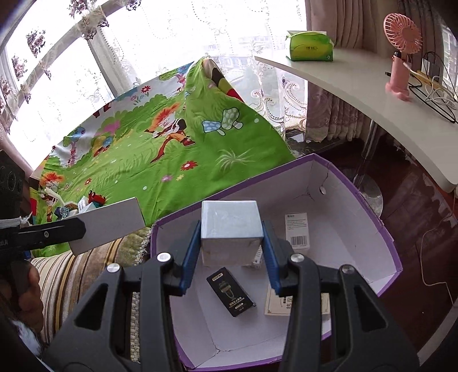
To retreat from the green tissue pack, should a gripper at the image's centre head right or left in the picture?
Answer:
left
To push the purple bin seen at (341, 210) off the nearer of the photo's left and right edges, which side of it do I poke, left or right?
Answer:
left
